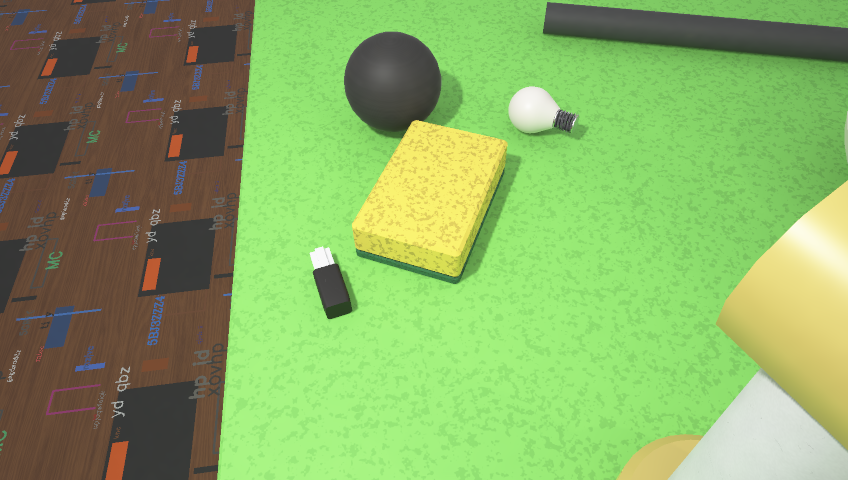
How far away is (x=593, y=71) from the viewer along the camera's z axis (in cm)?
48.4

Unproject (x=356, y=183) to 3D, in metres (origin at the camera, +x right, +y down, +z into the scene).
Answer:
(-0.045, -0.037, 0.409)

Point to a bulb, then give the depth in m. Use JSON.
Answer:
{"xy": [539, 112], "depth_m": 0.415}

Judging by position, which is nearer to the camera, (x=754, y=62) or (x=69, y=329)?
(x=754, y=62)

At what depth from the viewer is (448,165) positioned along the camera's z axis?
0.377 meters

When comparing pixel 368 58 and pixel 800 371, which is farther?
pixel 368 58

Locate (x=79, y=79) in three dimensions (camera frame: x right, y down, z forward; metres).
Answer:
(-0.897, -0.418, 1.606)

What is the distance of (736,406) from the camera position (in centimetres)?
18.1

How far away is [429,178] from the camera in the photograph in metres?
0.370

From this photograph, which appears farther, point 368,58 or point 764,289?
point 368,58

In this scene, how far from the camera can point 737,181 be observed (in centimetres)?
40.4

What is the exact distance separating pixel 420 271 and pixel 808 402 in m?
0.239

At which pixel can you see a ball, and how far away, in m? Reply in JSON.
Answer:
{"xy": [392, 81], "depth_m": 0.391}

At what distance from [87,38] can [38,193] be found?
615 millimetres

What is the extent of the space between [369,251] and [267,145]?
0.131m

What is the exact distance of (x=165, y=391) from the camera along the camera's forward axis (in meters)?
1.035

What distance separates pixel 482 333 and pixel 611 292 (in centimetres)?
7.9

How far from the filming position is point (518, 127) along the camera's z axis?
0.427m

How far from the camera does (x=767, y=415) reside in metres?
0.159
